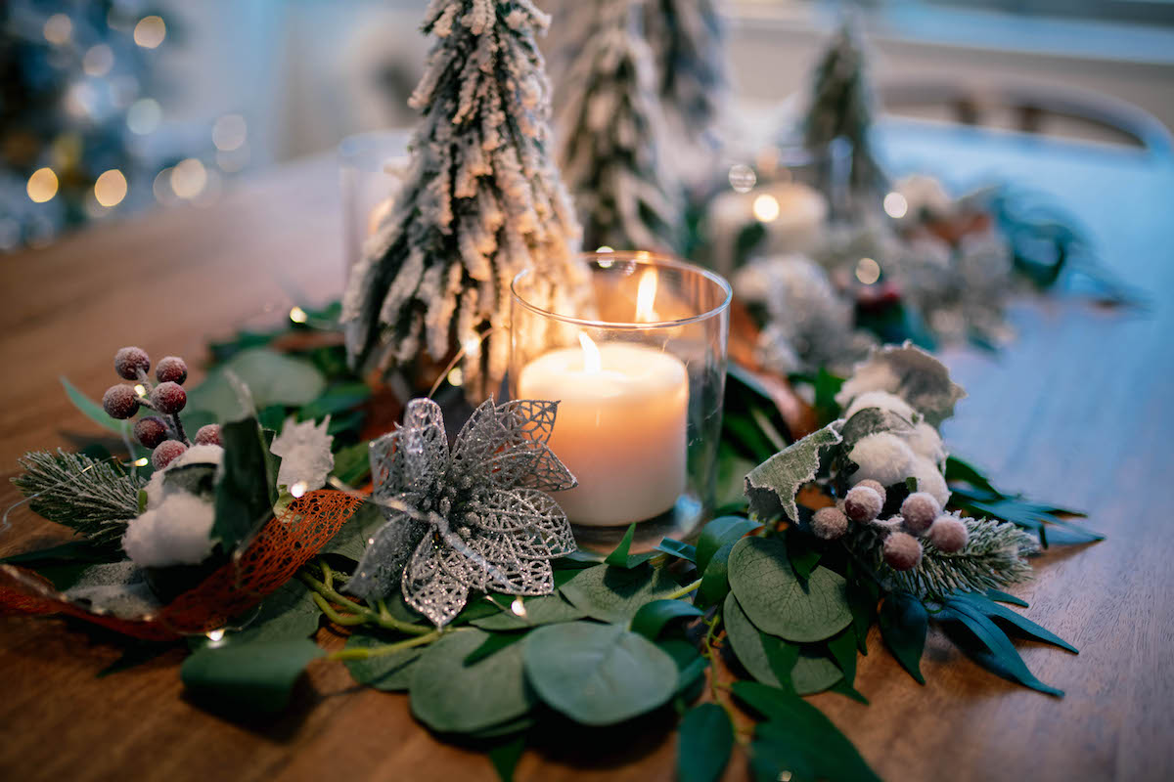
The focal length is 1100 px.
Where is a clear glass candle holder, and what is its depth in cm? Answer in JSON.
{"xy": [629, 391], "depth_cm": 45.2}
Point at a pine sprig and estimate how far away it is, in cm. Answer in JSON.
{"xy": [952, 570], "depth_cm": 42.7}
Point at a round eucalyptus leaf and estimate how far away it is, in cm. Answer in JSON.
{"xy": [598, 671], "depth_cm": 38.2}
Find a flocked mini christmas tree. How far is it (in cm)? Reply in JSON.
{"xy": [844, 107], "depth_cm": 87.4}
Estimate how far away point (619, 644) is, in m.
0.39
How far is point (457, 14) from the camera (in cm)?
47.6
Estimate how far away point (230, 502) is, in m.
0.39
